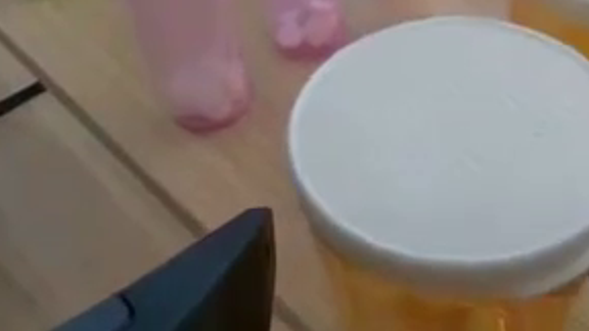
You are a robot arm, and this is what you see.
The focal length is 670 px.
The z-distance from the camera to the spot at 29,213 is 37.4 cm.
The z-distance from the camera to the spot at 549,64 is 8.9 cm.
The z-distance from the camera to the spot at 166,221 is 35.7 cm.
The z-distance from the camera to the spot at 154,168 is 18.0 cm.
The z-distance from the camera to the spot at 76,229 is 36.2 cm.
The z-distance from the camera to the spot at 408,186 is 7.8 cm.
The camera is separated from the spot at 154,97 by 19.9 cm.
